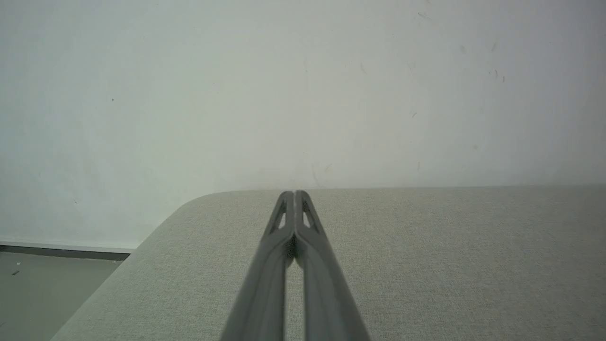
Prompt: In this image, which is closer: the spot at pixel <473, 94> or the spot at pixel <441, 171>? Answer in a sentence.
Response: Between the spot at pixel <473, 94> and the spot at pixel <441, 171>, the lens is nearest to the spot at pixel <473, 94>.

Prompt: What depth would a depth sensor at the camera report for the spot at pixel <468, 263>? A rough figure will do. Answer in a sentence.
Response: The spot at pixel <468, 263> sits 259mm from the camera.

Prompt: distance from the spot at pixel <441, 171> to the spot at pixel <557, 117>? A rough figure will do. Answer in a sentence.
Response: The 3D distance between the spot at pixel <441, 171> and the spot at pixel <557, 117> comes to 275mm.

Prompt: Camera-to-spot at pixel <467, 267> range? A rough figure will do. Answer in a sentence.
Response: The camera is separated from the spot at pixel <467, 267> by 255mm.

Prompt: Please give distance of the spot at pixel <468, 263> from the spot at pixel <473, 94>. A rough figure will do. Answer in a sentence.
Response: Taking depth into account, the spot at pixel <468, 263> and the spot at pixel <473, 94> are 409mm apart.

Prompt: Report the point-to-point distance between the spot at pixel <510, 115> and the spot at pixel <467, 267>. A rough figure will do. Answer in a sentence.
Response: The spot at pixel <510, 115> and the spot at pixel <467, 267> are 448mm apart.

Prompt: Are the camera and the spot at pixel <557, 117> more than 200mm apart?
Response: Yes.

Prompt: Does the spot at pixel <342, 39> fall at a range of less than 300mm from the camera?
Response: No.

